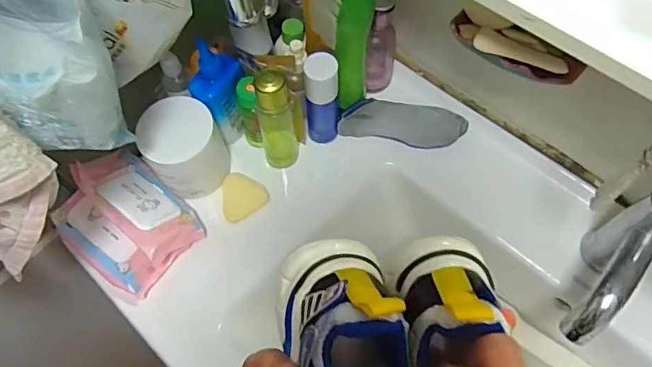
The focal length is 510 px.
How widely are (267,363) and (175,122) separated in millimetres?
324

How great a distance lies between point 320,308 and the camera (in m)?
0.310

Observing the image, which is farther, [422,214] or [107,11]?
[422,214]

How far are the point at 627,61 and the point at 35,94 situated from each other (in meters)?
0.410

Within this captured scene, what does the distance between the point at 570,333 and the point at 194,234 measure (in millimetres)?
401

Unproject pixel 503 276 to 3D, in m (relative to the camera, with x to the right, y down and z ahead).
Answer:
(0.205, 0.107, 0.618)

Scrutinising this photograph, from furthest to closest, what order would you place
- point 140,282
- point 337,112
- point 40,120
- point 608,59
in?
point 337,112, point 140,282, point 40,120, point 608,59

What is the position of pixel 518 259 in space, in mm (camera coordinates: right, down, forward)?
(218, 86, 607)

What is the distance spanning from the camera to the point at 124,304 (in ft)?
1.903

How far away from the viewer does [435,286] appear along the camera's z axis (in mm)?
318

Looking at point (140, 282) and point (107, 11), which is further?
point (140, 282)

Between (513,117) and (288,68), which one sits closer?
(288,68)

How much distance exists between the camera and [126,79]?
467 millimetres

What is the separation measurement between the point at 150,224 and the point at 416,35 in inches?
15.88

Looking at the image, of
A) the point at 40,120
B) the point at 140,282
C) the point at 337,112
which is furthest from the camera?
the point at 337,112

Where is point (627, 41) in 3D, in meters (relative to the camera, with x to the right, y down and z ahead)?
(0.195, -0.093, 0.341)

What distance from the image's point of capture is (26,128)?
392mm

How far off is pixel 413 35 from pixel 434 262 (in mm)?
407

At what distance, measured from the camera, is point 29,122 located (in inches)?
15.38

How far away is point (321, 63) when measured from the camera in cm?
54.9

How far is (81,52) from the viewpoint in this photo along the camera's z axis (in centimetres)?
35.4

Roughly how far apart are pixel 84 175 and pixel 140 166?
74 millimetres

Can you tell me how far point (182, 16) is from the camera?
44.8cm
